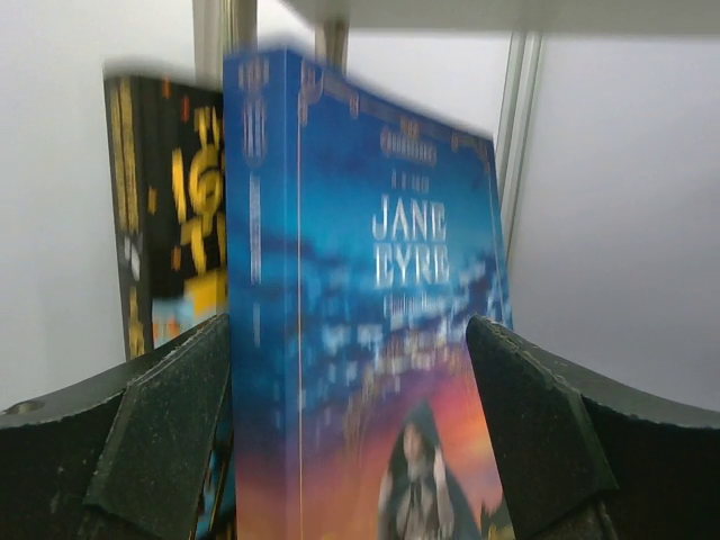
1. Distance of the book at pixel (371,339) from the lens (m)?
0.164 metres
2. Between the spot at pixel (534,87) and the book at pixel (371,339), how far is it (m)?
0.483 metres
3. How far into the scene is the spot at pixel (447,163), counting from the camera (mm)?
204 millimetres
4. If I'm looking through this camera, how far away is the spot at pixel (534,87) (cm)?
52.4 centimetres
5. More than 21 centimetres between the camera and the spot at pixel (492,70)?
yes
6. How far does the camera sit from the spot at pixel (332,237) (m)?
0.149 metres
